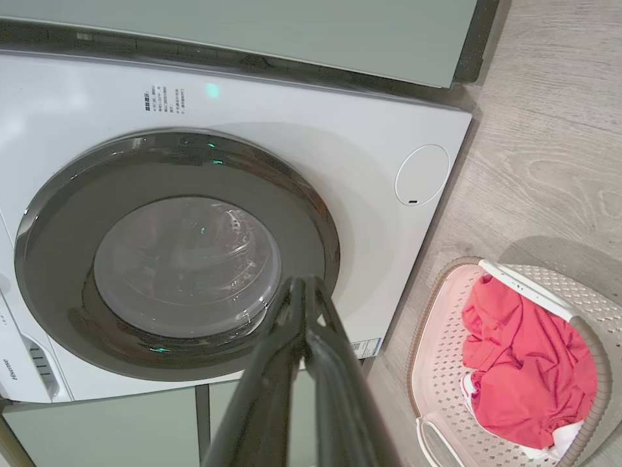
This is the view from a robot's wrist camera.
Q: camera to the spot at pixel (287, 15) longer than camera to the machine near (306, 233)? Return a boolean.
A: false
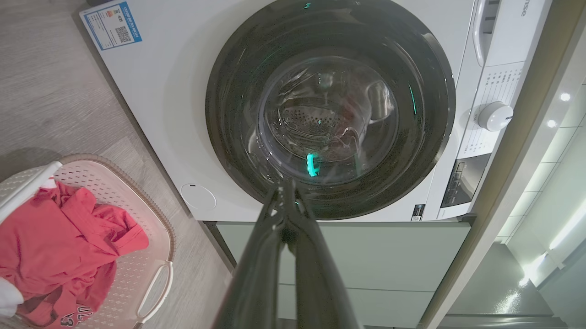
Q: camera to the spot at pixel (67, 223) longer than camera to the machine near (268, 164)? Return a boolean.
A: false
